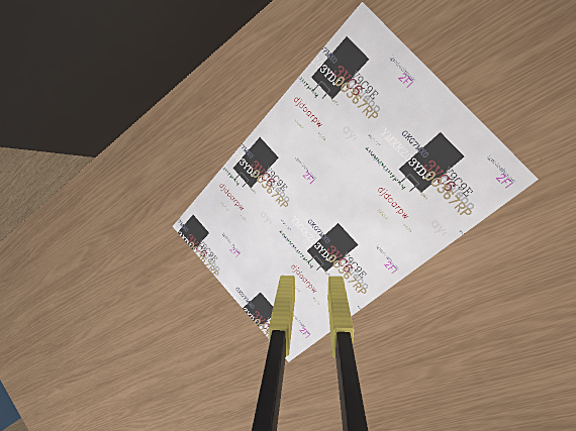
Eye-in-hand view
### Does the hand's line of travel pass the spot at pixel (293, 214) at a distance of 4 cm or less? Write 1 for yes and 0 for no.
1

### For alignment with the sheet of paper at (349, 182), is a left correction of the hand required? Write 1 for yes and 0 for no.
0

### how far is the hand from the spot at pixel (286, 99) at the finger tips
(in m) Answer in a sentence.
Measured at the fingertips, my distance to the spot at pixel (286, 99) is 0.191 m.

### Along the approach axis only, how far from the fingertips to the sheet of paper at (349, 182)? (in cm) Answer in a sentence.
Along where the gripper points, the separation between its tips and the sheet of paper at (349, 182) is 12.4 cm.

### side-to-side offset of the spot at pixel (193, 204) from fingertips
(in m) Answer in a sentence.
For the fingers to line up with the spot at pixel (193, 204), the hand should shift 0.137 m to the left.

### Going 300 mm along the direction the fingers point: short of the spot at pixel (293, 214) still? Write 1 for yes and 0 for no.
0

